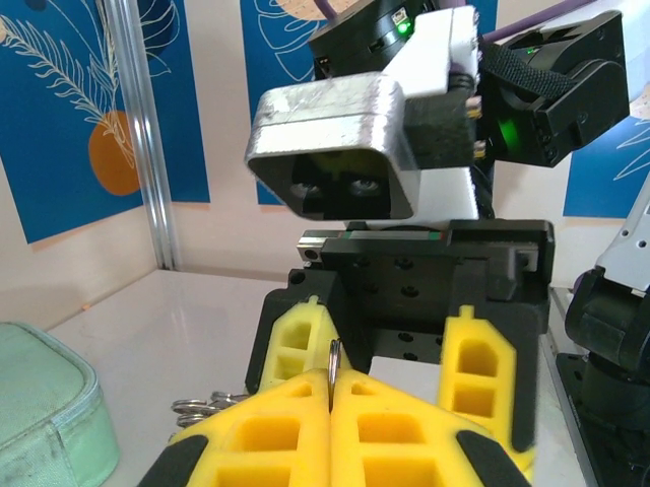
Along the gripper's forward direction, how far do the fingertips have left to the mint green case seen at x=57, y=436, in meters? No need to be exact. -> Approximately 0.14 meters.
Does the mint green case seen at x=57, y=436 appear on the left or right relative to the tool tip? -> Left.
